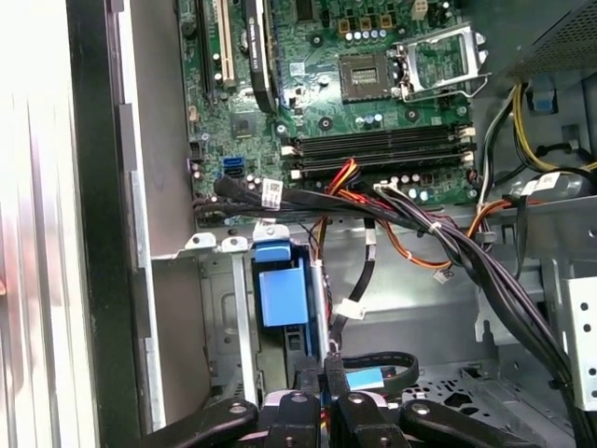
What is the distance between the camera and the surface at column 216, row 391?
12.6 inches

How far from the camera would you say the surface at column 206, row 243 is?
6.9 inches

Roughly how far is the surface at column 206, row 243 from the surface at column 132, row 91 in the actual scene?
3.1 inches

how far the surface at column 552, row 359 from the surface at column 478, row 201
5.6 inches

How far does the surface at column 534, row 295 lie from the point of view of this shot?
12.3 inches

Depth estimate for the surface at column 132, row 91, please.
6.8 inches

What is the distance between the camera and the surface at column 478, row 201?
11.9 inches

